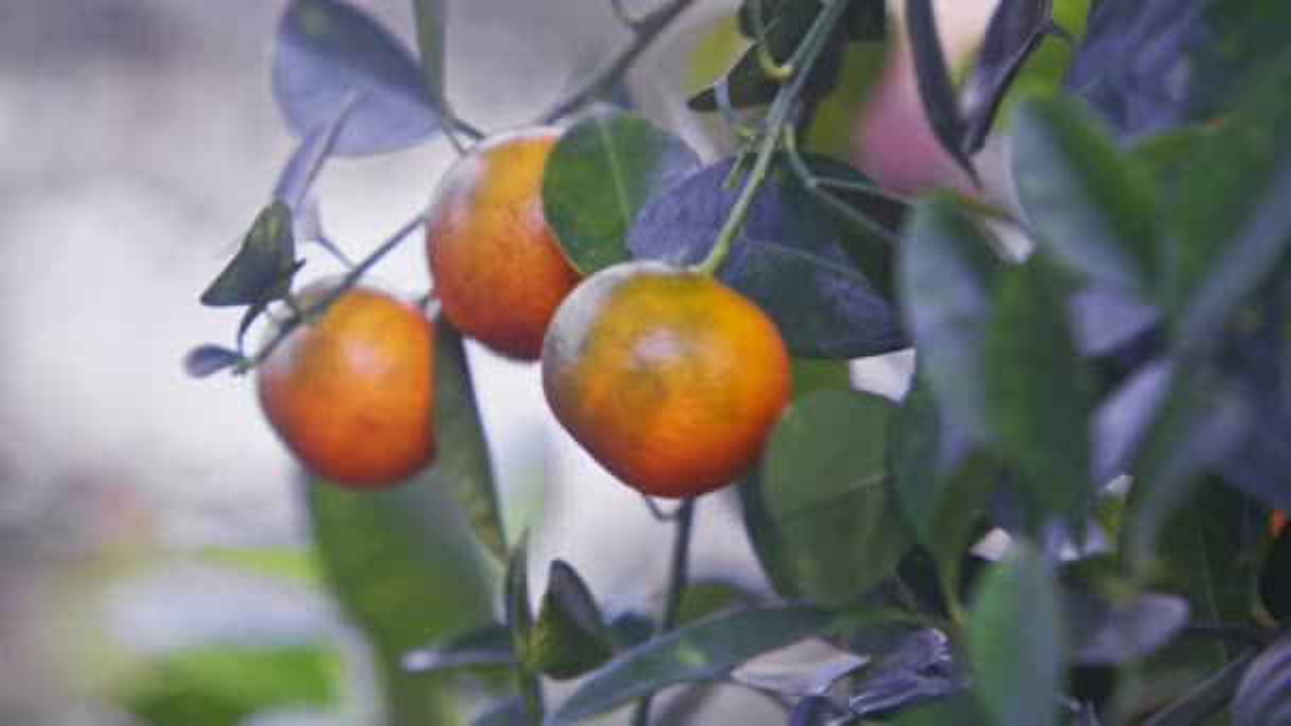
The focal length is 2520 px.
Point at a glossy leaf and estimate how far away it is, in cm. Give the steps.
Location: (773, 262)
Edge pixels: (665, 192), (905, 344)
Size in pixels = sqrt((905 - 665)**2 + (344 - 192)**2) = 284 px
True size ~ 4.9 cm
Distance from the camera = focal length * true size / size in pixels = 2520 * 4.9 / 284 = 43.5 cm
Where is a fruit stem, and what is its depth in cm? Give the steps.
Location: (332, 294)
Edge pixels: (234, 372), (425, 213)
Size in pixels = sqrt((425 - 234)**2 + (372 - 213)**2) = 249 px
True size ~ 5.0 cm
Distance from the camera = focal length * true size / size in pixels = 2520 * 5.0 / 249 = 50.6 cm
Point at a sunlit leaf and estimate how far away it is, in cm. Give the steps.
Location: (608, 183)
Edge pixels: (561, 247), (652, 124)
Size in pixels = sqrt((652 - 561)**2 + (247 - 124)**2) = 153 px
True size ~ 2.8 cm
Distance from the camera = focal length * true size / size in pixels = 2520 * 2.8 / 153 = 46.1 cm
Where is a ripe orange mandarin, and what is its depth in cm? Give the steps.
Location: (665, 376)
Edge pixels: (557, 313), (765, 438)
Size in pixels = sqrt((765 - 557)**2 + (438 - 313)**2) = 243 px
True size ~ 4.0 cm
Distance from the camera = focal length * true size / size in pixels = 2520 * 4.0 / 243 = 41.5 cm
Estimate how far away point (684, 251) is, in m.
0.43
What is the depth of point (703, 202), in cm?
44.2
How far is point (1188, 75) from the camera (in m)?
0.38
